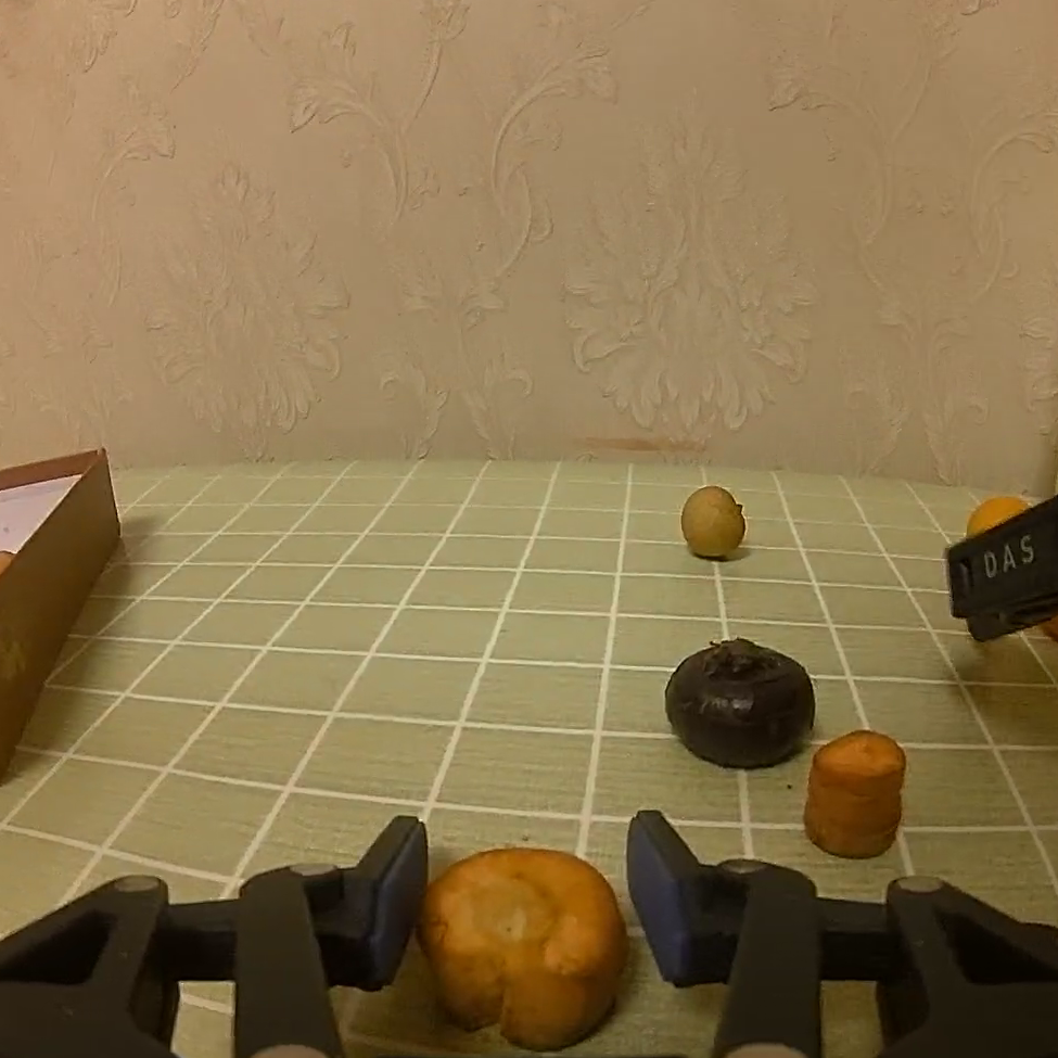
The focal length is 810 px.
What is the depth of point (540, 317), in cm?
42.0
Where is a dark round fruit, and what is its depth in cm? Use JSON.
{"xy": [740, 703], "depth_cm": 19.3}
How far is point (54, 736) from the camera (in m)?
0.214
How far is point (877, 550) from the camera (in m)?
0.320
